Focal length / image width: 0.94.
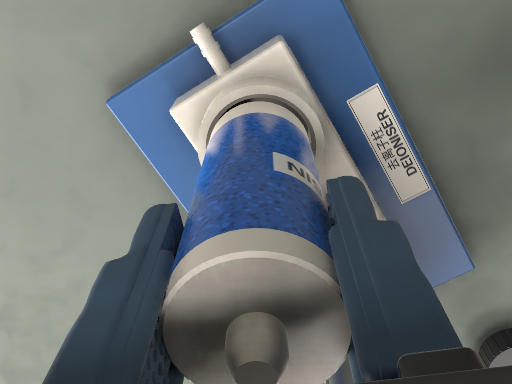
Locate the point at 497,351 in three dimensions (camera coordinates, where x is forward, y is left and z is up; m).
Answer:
(0.313, -0.156, -0.103)

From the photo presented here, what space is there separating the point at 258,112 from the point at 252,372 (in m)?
0.114

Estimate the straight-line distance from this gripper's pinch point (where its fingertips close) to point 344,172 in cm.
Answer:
10.4

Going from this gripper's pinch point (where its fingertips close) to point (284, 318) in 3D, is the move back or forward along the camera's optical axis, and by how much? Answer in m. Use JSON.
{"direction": "back", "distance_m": 0.045}

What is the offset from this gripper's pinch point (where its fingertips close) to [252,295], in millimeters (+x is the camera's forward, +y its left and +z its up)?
(-48, 1, -11)

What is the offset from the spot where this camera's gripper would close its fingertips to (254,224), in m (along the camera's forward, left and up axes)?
(-0.042, 0.001, 0.004)

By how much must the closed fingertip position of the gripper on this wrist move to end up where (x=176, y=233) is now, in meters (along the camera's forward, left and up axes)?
(-0.011, 0.024, 0.000)

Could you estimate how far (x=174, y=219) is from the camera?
14.3cm

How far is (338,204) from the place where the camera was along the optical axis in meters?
0.129

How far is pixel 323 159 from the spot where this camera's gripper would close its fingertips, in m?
0.099

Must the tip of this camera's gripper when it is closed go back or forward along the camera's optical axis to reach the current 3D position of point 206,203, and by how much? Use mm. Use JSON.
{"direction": "back", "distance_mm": 22}

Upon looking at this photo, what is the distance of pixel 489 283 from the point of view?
31.6 cm

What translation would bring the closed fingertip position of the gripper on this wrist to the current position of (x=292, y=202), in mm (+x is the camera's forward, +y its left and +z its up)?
(-28, -9, 9)

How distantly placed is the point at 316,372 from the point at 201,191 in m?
0.060

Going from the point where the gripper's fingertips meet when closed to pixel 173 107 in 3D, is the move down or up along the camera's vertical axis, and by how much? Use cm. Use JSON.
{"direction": "up", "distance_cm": 5.2}

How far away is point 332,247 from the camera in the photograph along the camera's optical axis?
0.377 ft

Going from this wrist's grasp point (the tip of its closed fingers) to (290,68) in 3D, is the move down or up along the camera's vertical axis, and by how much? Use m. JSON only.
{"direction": "up", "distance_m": 0.069}

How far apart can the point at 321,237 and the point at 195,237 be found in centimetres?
3.1

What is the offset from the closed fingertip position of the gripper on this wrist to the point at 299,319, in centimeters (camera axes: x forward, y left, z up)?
(-4.5, -0.9, -1.7)

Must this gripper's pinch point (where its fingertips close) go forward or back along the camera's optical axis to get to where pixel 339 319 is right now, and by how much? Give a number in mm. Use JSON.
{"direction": "back", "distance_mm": 45}
